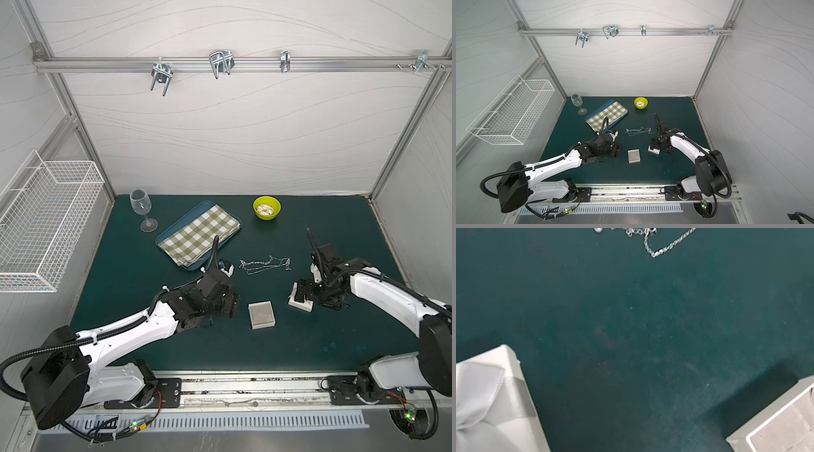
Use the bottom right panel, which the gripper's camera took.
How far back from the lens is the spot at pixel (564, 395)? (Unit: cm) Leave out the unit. 19.0
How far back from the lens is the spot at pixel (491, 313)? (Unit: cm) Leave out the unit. 20.1
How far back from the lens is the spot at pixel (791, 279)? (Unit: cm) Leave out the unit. 22.8
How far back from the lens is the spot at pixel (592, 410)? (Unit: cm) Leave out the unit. 18.9
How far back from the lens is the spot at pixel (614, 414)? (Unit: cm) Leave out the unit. 18.9
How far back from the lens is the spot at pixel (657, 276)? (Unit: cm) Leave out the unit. 21.8
